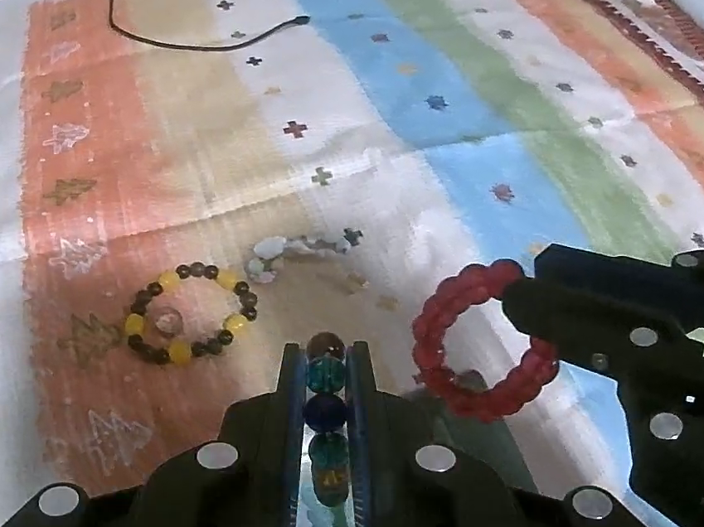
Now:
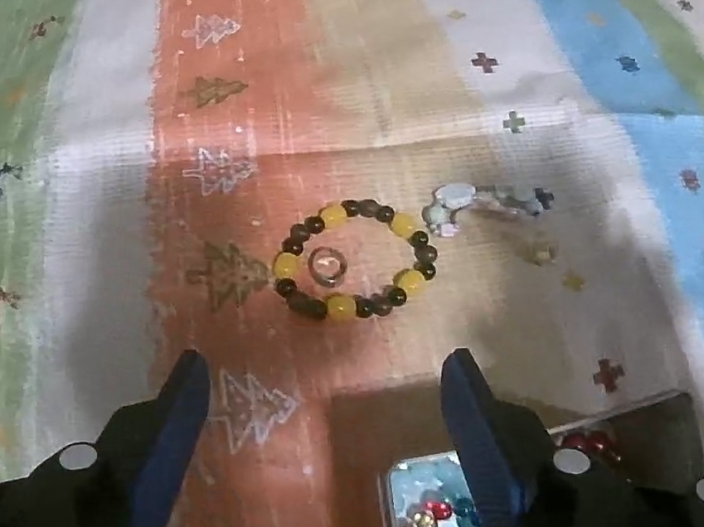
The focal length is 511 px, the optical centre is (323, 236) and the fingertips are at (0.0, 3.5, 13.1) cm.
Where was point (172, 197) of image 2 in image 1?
[42, 282]
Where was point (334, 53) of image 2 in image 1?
[167, 143]
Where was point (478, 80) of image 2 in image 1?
[290, 146]
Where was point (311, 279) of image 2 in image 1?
[155, 333]
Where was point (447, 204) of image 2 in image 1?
[263, 256]
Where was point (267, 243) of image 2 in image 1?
[118, 309]
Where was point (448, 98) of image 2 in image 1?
[263, 166]
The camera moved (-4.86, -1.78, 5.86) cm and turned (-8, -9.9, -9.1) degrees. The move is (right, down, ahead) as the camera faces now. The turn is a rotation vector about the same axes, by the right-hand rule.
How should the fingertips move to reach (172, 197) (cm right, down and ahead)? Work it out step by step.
Match in image 1: (42, 282)
Lens distortion: too large to triangulate
Depth by eye: about 27.1 cm
Right of the camera: about -8.3 cm
Down from the camera: about -2.2 cm
Offset = (right, down, depth) - fingertips = (-8.3, -2.2, 27.1) - (0.0, 3.5, 13.1) = (-8.3, -5.7, 14.0) cm
Is that point where the fingertips would close? no
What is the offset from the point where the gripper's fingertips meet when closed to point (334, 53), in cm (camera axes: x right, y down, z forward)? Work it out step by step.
Match in image 1: (167, 143)
Lens distortion: too large to triangulate
Depth by eye: about 33.6 cm
Right of the camera: about 0.7 cm
Down from the camera: about -12.6 cm
Offset = (right, down, depth) - fingertips = (0.7, -12.6, 33.6) - (0.0, 3.5, 13.1) = (0.7, -16.1, 20.5) cm
Is that point where the fingertips would close? no
